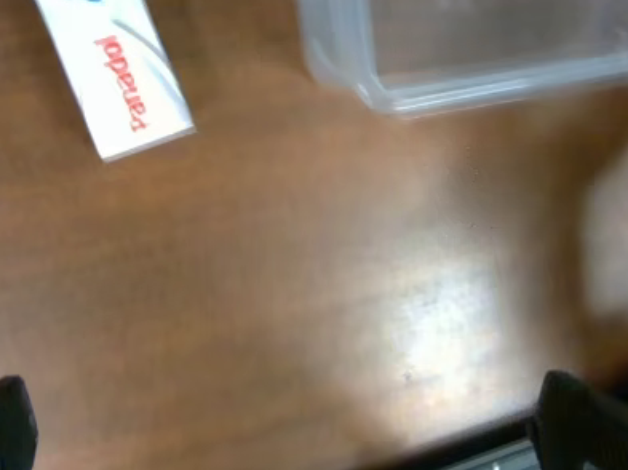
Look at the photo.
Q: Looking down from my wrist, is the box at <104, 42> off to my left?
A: yes
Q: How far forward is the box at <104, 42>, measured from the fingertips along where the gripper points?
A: 0.188 meters in the pointing direction.
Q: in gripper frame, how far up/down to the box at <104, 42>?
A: Go 0.039 meters up.
